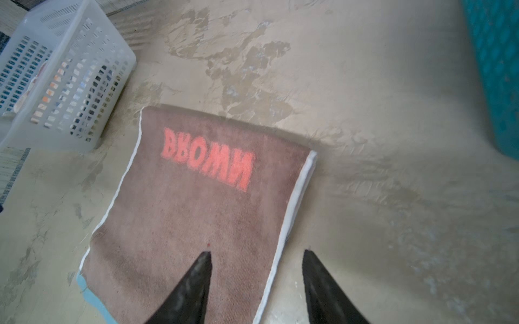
### How far forward until the jaws are level with the towel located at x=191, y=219? (in cm) Format: JSON
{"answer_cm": 9.8}

### Tell me the sideways offset of the towel relative to the end effector. (in cm) Format: JSON Count right as positive.
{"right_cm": -7.3}

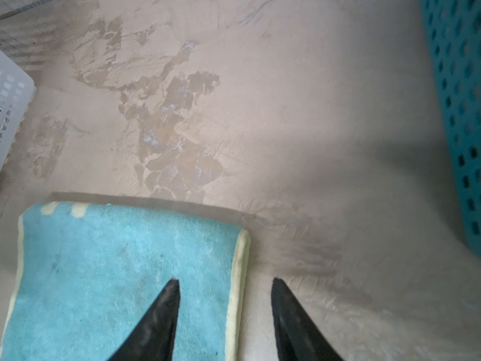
### How far forward until the jaws are level with the towel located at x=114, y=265? (in cm) Format: JSON
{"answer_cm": 7.3}

### Tell me the sideways offset of the towel relative to the end effector. (in cm) Format: JSON Use signs: + is right.
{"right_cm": -10.1}

